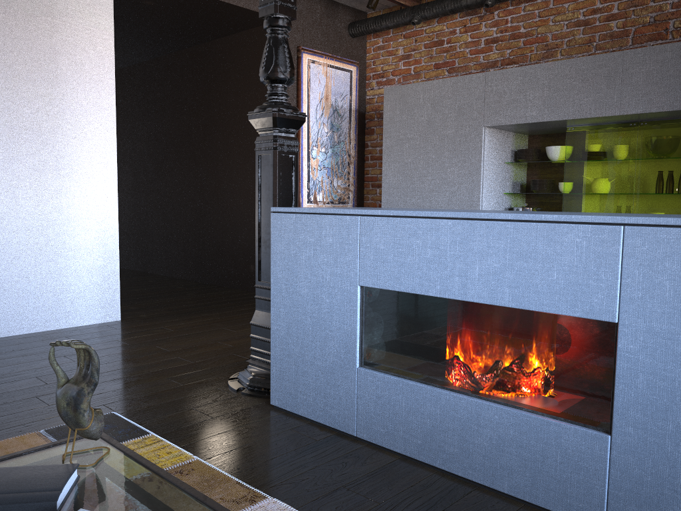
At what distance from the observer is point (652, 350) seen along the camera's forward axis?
1.45 metres

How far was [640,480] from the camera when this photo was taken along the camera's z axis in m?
1.49

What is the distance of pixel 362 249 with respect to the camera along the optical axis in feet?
6.81

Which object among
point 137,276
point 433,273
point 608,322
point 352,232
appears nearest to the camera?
point 608,322

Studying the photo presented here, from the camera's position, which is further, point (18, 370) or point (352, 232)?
point (18, 370)

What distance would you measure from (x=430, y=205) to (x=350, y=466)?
297cm

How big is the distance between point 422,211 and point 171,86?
5202 millimetres

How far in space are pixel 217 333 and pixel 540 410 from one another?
2.56 meters

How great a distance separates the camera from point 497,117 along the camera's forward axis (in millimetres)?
4183

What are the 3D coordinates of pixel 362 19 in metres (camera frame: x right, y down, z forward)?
(0.21, -2.26, 5.57)

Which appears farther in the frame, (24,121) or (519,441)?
(24,121)

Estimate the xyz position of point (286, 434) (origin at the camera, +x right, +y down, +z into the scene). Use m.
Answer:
(-0.20, 0.65, 2.20)

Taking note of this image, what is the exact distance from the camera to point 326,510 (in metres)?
1.66

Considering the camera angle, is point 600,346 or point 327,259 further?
point 327,259

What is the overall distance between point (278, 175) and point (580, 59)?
2314mm

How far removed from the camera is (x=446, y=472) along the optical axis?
1899 millimetres

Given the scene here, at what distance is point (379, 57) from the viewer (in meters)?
5.78

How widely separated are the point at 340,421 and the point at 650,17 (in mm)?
3686

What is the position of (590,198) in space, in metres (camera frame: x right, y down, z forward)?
(1.74, -0.42, 4.11)

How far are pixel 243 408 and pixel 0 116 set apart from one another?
2.47 meters

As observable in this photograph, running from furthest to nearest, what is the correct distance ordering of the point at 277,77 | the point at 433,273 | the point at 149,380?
the point at 149,380
the point at 277,77
the point at 433,273

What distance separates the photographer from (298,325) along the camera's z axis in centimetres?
233

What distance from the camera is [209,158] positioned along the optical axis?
5.93 meters
